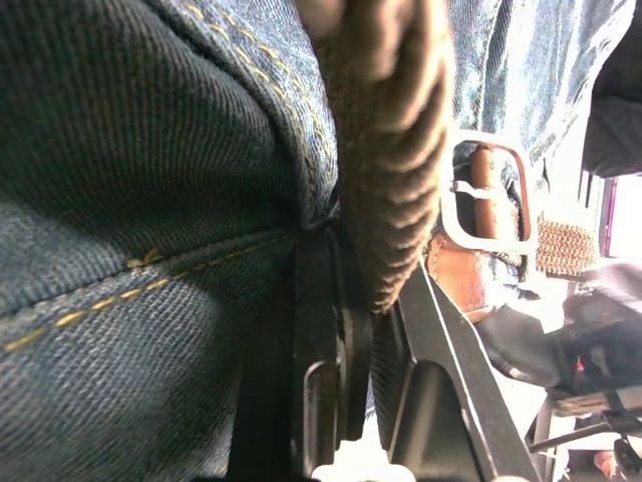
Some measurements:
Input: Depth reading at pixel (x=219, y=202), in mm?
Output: 76
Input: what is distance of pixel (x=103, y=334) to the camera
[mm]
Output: 62
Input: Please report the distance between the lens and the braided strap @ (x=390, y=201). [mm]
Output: 55
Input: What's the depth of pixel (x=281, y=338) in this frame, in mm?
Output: 61
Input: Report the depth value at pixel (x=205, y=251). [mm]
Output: 74
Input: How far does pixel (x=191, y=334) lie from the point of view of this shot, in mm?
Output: 72
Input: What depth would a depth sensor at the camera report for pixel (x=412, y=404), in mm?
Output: 60
